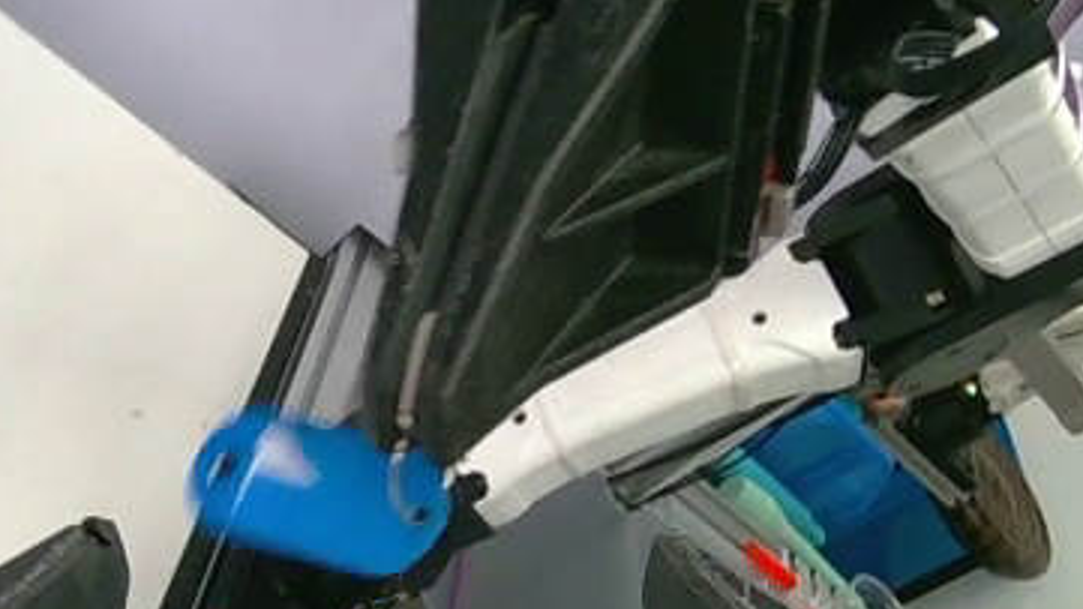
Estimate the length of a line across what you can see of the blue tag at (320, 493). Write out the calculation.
True size ≈ 1.9 cm
Opposite edges: (303, 559), (338, 428)
Size in the image = sqrt((338 - 303)^2 + (559 - 428)^2) = 136 px
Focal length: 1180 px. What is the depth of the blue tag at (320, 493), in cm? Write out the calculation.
Distance = focal length * true size / size in the image = 1180 * 1.9 / 136 = 16.5 cm
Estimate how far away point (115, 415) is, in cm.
64.2
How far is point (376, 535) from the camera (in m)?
0.172
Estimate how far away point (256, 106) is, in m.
0.816
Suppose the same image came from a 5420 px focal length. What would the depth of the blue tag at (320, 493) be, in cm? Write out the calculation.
Distance = focal length * true size / size in the image = 5420 * 1.9 / 136 = 75.7 cm
